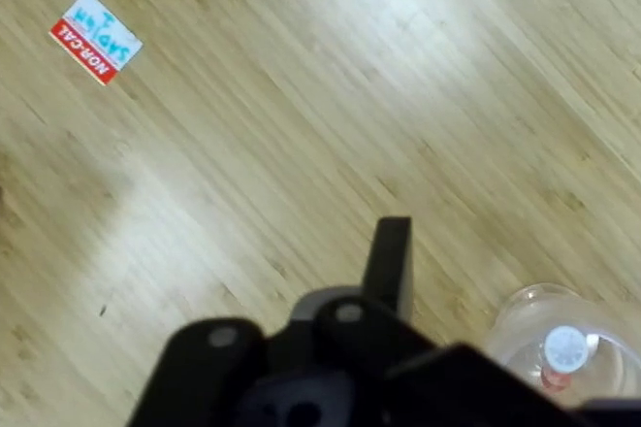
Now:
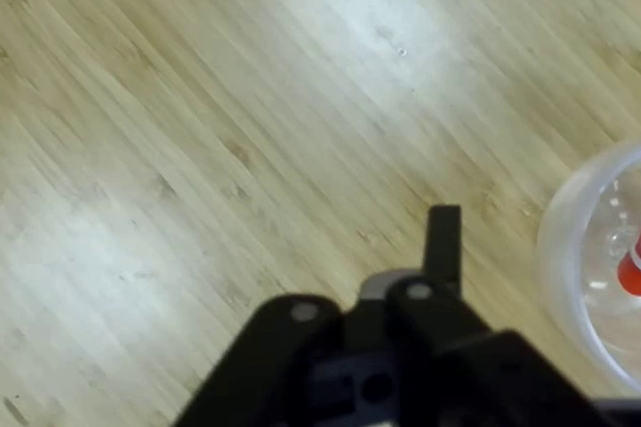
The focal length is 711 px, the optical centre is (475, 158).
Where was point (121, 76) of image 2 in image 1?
[192, 211]
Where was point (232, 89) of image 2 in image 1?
[272, 221]
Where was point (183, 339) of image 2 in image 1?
hidden
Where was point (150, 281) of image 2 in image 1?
hidden
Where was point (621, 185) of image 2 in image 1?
[556, 293]
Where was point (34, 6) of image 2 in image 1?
[128, 159]
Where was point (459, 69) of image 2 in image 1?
[437, 207]
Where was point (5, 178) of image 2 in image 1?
[113, 284]
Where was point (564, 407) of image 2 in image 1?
on the gripper
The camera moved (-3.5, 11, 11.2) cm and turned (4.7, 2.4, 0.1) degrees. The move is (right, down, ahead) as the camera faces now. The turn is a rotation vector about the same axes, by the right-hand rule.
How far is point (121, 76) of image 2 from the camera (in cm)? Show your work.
In image 1: (192, 211)
Lens distortion: small
Corrected for the turn = (192, 211) rotated by (-4.7, -2.4, -0.1) degrees = (154, 272)
Parallax in y = 272 - 76 = 196 px
Pixels from centre = 272 - 158 = 114 px
Depth = (focal length · move down - pixels from centre · move ahead) / parallax = (711 · 11 - 114 · 11.2) / 196 = (7821 - 1276.8) / 196 = 6544.2 / 196 = 33.4 cm
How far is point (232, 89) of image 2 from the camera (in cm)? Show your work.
In image 1: (272, 221)
Lens distortion: small
Corrected for the turn = (272, 221) rotated by (-4.7, -2.4, -0.1) degrees = (237, 282)
Parallax in y = 282 - 89 = 193 px
Pixels from centre = 282 - 158 = 124 px
Depth = (focal length · move down - pixels from centre · move ahead) / parallax = (711 · 11 - 124 · 11.2) / 193 = (7821 - 1388.8) / 193 = 6432.2 / 193 = 33.3 cm
